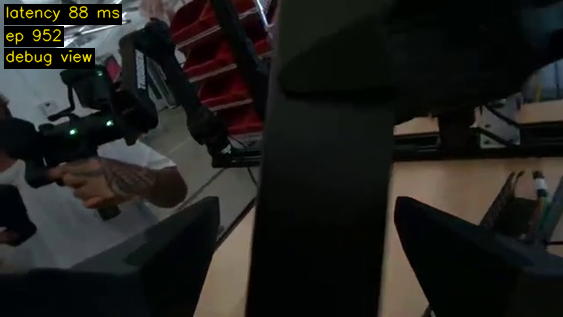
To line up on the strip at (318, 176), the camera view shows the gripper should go up.
